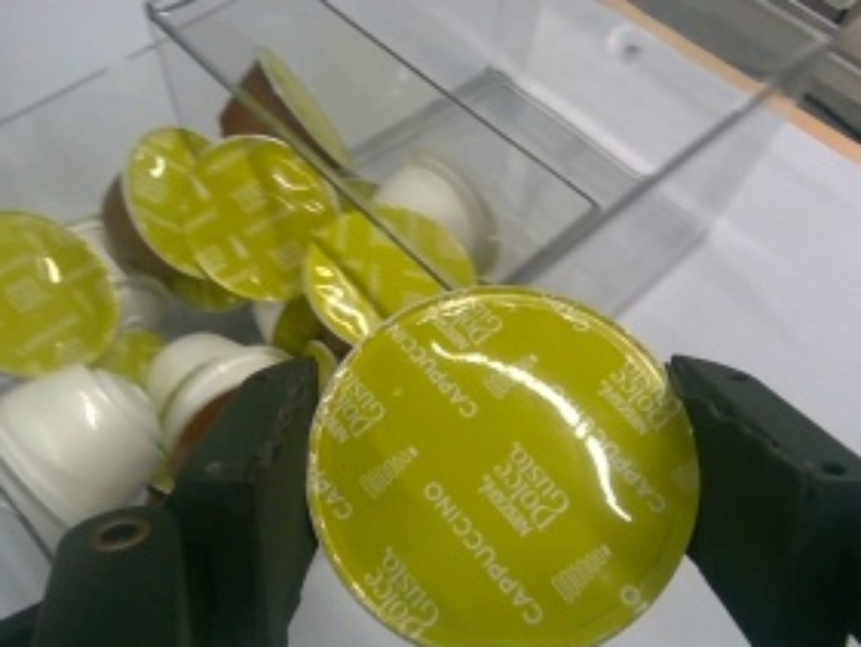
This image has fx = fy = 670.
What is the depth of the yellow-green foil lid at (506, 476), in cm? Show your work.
True size ≈ 5.1 cm
Opposite edges: (311, 476), (697, 476)
Size in the image = 697 - 311 = 386 px
Depth = focal length · true size / size in the image = 670 · 5.1 / 386 = 8.9 cm
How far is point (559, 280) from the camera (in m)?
0.190
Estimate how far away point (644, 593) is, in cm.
8.5
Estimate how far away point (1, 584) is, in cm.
22.7
